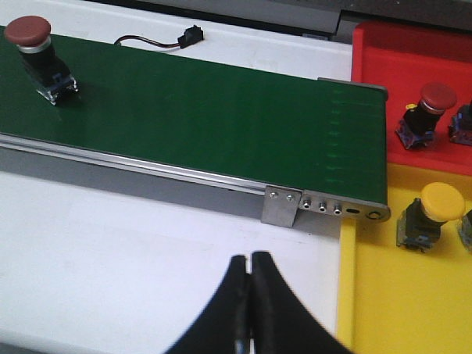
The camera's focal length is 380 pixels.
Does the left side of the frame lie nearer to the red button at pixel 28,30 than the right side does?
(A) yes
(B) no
A
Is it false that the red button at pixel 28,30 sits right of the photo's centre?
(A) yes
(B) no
A
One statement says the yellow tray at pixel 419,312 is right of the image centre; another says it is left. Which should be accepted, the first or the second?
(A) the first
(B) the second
A
